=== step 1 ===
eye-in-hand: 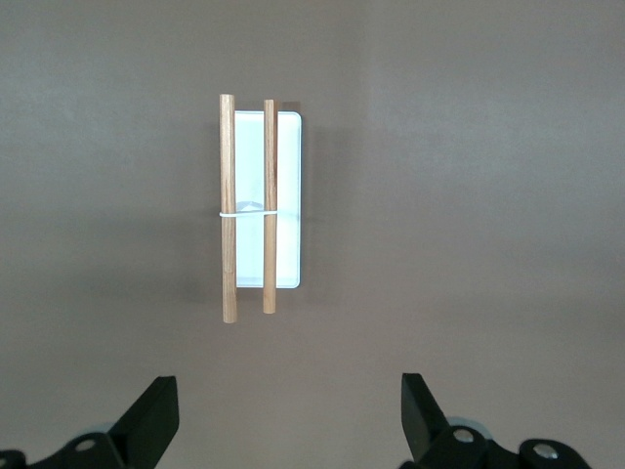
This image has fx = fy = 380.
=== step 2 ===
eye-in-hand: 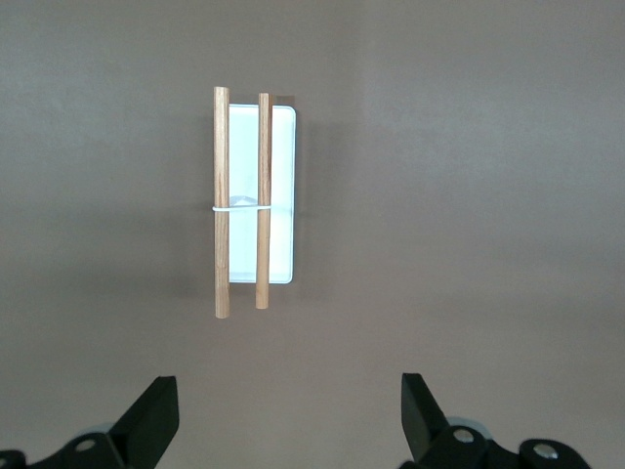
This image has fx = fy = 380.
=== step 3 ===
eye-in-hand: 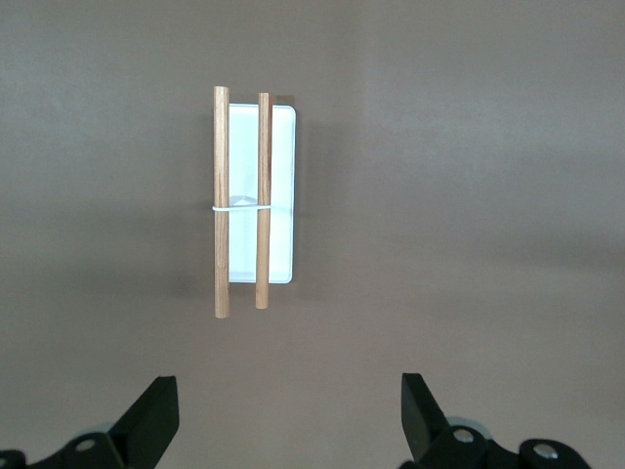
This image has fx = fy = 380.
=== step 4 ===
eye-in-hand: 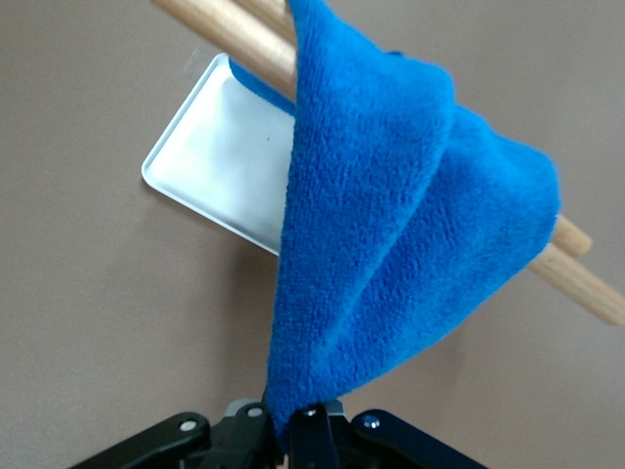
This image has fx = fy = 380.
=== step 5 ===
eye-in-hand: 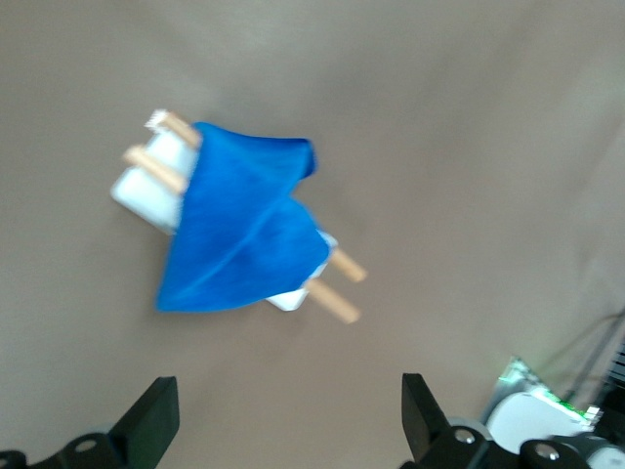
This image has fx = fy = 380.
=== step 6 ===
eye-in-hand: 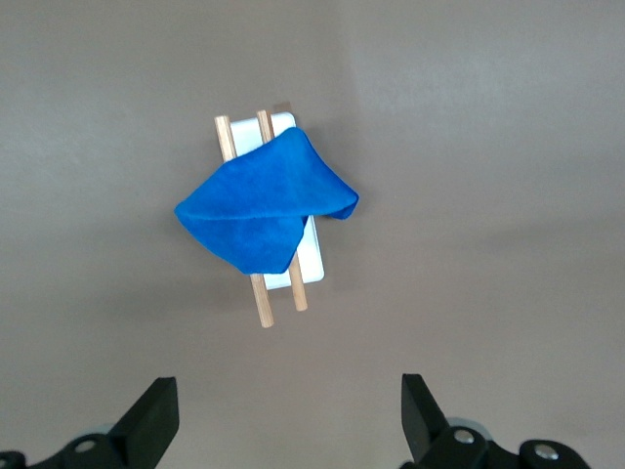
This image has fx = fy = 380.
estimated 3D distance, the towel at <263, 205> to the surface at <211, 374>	33.7 cm
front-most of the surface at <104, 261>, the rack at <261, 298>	The rack at <261, 298>
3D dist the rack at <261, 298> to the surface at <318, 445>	35.0 cm
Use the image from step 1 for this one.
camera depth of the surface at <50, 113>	49.5 cm
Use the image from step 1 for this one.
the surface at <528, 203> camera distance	52.3 cm
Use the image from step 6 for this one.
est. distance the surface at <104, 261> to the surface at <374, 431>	50.8 cm
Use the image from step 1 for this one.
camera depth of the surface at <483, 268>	53.9 cm
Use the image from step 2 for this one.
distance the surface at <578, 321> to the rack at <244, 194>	52.8 cm
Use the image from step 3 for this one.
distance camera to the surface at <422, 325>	55.9 cm
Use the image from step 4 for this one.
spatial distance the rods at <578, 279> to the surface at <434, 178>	9.4 cm
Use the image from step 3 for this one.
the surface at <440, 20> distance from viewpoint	47.9 cm
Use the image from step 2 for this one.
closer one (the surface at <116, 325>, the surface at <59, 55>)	The surface at <59, 55>
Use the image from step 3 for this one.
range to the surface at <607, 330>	57.0 cm
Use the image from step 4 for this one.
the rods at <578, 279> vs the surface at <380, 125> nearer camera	The surface at <380, 125>
